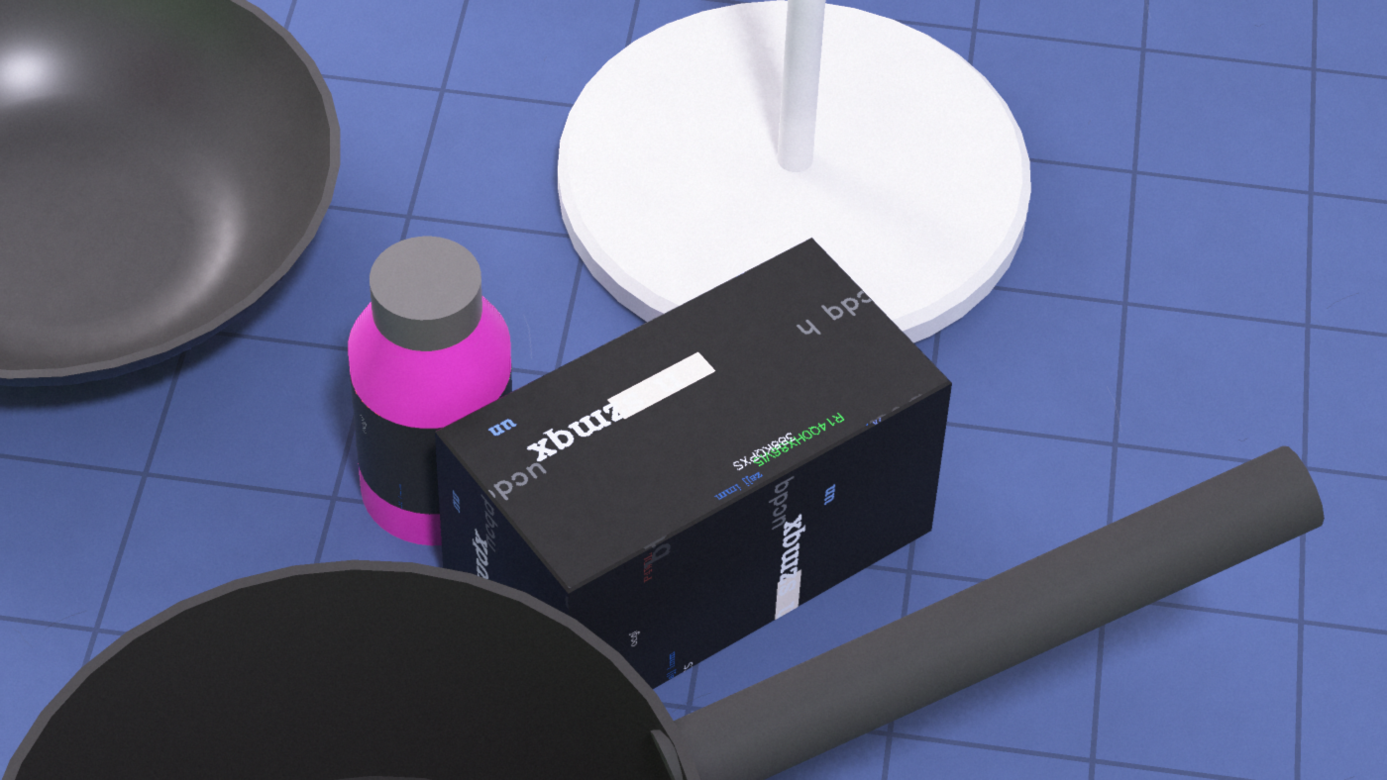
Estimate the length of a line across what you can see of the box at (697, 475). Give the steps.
Actual span ≈ 9.2 cm
Opposite edges: (624, 333), (772, 620)
Span in the image = √((772 − 624)² + (620 − 333)²) = 323 px
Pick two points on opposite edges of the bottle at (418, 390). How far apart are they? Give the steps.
Actual span ≈ 4.4 cm
Opposite edges: (351, 395), (512, 385)
Span in the image = √((512 − 351)² + (395 − 385)²) = 161 px
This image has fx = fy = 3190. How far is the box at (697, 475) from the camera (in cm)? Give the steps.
Depth = focal length × actual span / span in the image = 3190 × 9.2 / 323 = 90.9 cm
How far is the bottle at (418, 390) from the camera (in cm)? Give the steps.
Depth = focal length × actual span / span in the image = 3190 × 4.4 / 161 = 87.2 cm
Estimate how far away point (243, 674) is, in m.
0.812
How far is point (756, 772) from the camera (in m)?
0.765
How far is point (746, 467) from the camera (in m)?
0.848
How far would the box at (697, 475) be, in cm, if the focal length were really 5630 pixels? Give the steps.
Depth = focal length × actual span / span in the image = 5630 × 9.2 / 323 = 160.4 cm
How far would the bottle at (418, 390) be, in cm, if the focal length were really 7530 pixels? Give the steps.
Depth = focal length × actual span / span in the image = 7530 × 4.4 / 161 = 205.8 cm
